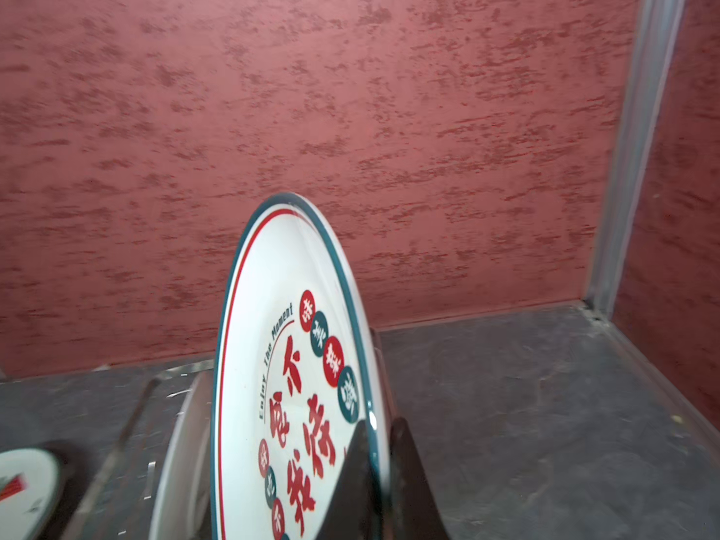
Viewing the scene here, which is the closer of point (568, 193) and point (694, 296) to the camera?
point (694, 296)

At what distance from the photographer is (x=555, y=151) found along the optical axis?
491mm

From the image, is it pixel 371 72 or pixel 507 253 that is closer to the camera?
pixel 371 72

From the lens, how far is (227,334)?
0.722 ft

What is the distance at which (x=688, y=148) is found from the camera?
0.398 m

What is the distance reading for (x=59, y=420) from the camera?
579mm

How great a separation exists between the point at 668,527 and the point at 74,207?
84.4 centimetres

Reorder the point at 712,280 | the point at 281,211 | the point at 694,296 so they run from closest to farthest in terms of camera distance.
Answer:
1. the point at 281,211
2. the point at 712,280
3. the point at 694,296

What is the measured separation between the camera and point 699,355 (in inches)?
17.03

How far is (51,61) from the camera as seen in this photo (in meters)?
0.431

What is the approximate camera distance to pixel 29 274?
0.596 metres

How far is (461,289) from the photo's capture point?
0.612 metres

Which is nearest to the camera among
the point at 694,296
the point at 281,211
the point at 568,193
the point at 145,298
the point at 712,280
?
the point at 281,211

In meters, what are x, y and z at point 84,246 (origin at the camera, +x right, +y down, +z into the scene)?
(-0.453, -0.037, 0.568)

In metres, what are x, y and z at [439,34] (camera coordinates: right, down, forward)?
(0.105, -0.290, 0.413)

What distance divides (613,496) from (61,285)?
859 millimetres

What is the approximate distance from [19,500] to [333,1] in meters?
0.697

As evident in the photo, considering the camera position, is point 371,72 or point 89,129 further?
point 89,129

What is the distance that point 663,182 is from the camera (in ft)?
1.454

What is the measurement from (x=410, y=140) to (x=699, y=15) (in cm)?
36.3

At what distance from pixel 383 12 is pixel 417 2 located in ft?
0.148

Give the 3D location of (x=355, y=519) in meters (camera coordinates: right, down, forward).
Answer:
(-0.001, 0.044, 0.065)

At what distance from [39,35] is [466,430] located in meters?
0.717
